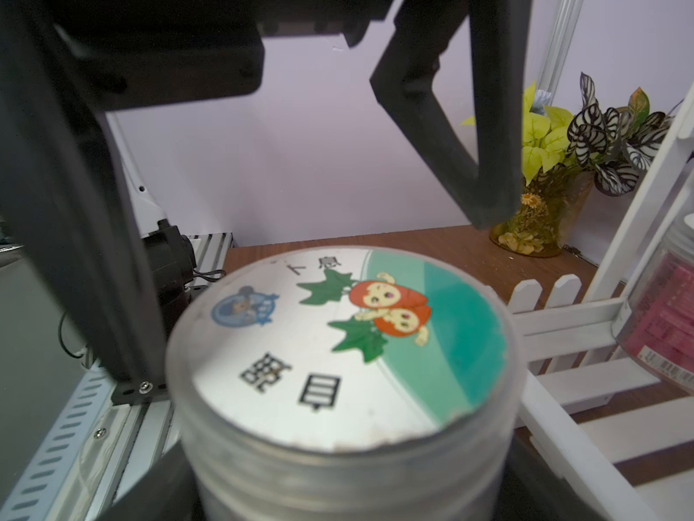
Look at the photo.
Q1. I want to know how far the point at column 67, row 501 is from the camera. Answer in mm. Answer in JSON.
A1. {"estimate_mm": 257}

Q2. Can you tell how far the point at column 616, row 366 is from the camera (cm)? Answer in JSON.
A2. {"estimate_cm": 20.9}

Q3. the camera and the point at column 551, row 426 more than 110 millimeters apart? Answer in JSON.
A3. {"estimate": true}

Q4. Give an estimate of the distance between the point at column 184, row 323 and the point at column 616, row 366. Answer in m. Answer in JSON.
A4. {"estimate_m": 0.272}

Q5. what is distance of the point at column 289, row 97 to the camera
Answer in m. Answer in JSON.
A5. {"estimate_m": 0.580}

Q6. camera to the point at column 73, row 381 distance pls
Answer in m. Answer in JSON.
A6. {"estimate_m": 0.371}

